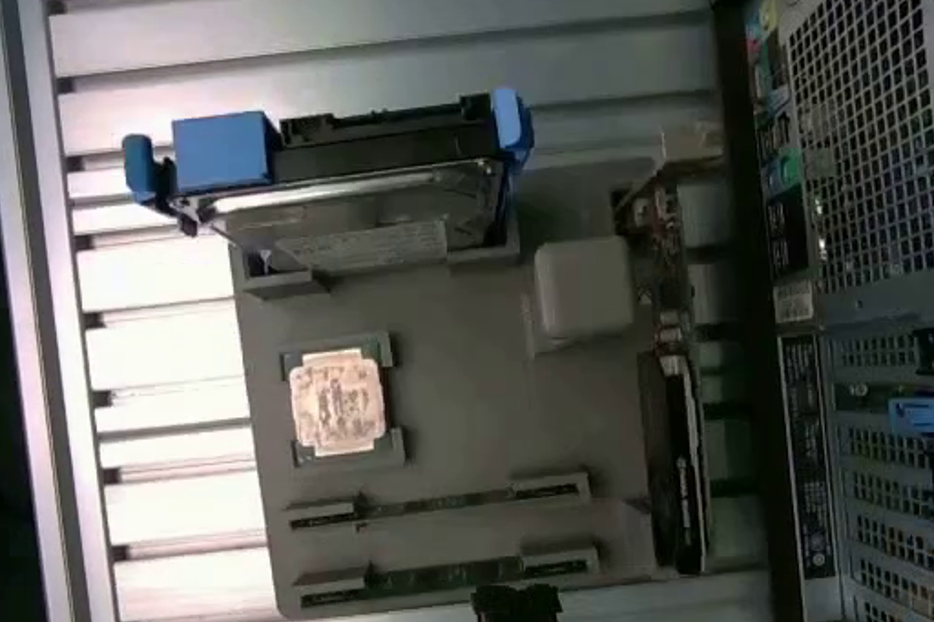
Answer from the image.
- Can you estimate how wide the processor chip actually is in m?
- Approximately 0.043 m.
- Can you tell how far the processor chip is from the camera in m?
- Roughly 0.341 m.
